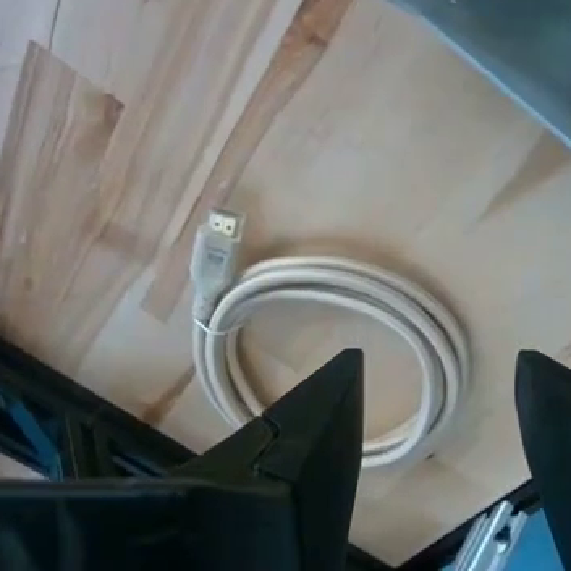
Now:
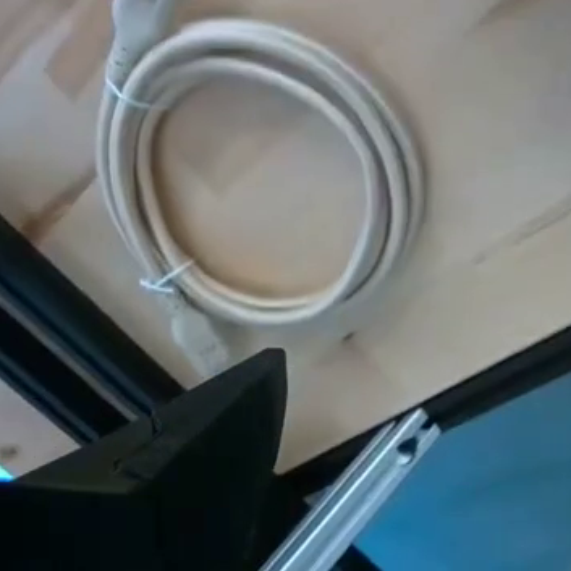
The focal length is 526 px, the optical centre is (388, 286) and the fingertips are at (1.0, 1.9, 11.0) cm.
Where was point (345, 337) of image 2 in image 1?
[428, 456]
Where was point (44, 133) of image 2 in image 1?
[149, 349]
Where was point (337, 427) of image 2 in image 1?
[434, 525]
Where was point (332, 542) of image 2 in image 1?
out of view
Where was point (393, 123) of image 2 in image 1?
[430, 306]
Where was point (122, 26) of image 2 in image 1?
[199, 284]
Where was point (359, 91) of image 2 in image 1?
[397, 293]
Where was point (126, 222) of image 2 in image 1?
[229, 408]
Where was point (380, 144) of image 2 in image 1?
[423, 328]
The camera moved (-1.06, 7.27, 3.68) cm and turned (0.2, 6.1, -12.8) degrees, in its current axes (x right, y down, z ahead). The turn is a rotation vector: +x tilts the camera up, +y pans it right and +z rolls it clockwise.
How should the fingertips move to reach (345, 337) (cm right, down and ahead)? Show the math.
Match in image 1: (428, 456)
Lens distortion: small
Corrected for the turn = (428, 456) rotated by (-0.2, -6.1, 12.8) degrees = (333, 457)
Shift in y = 457 - 337 = 120 px
Pixels from centre = 457 - 286 = 171 px
Depth = (focal length · move down - pixels from centre · move ahead) / shift = (526 · 7.27 - 171 · 3.68) / 120 = (3824.02 - 629.28) / 120 = 3194.74 / 120 = 26.6 cm
Right of the camera = (x - centre x) · depth / focal length = (345 - 388) · 26.6 / 526 = -2.2 cm
Down from the camera = (y - centre y) · depth / focal length = (337 - 286) · 26.6 / 526 = 2.6 cm
Offset = (right, down, depth) - fingertips = (-2.2, 2.6, 26.6) - (1.0, 1.9, 11.0) = (-3.2, 0.7, 15.6) cm
Would the fingertips close on that exact spot? no
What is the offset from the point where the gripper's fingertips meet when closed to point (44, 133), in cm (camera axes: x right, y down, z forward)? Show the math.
Match in image 1: (149, 349)
Lens distortion: small
Corrected for the turn = (149, 349) rotated by (-0.2, -6.1, 12.8) degrees = (69, 290)
Shift in y = 290 - 133 = 157 px
Pixels from centre = 290 - 286 = 4 px
Depth = (focal length · move down - pixels from centre · move ahead) / shift = (526 · 7.27 - 4 · 3.68) / 157 = (3824.02 - 14.72) / 157 = 3809.3 / 157 = 24.3 cm
Right of the camera ≈ -16.1 cm
Down from the camera ≈ -7.2 cm
Offset = (right, down, depth) - fingertips = (-16.1, -7.2, 24.3) - (1.0, 1.9, 11.0) = (-17.1, -9.1, 13.3) cm
Would the fingertips close on that exact spot? no
